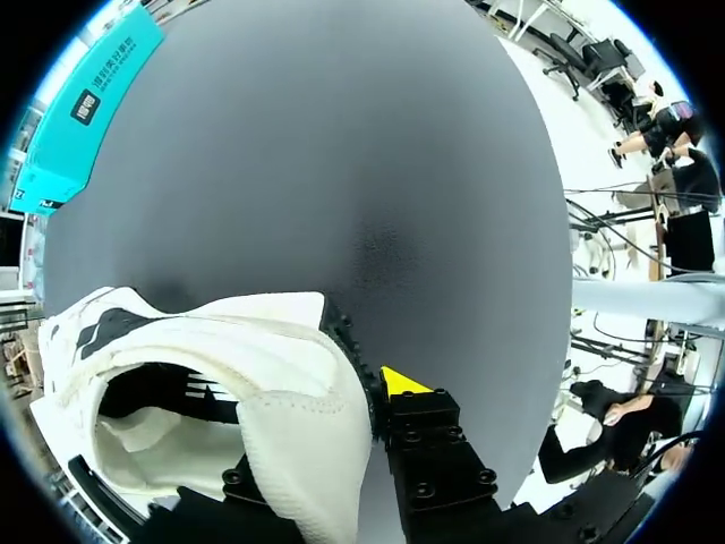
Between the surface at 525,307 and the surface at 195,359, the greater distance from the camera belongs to the surface at 525,307.
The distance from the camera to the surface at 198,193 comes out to 18 cm.
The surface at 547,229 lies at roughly 20 cm from the camera.
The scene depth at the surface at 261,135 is 18 cm.
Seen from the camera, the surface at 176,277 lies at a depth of 18 cm.
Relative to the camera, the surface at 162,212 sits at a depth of 17 cm.
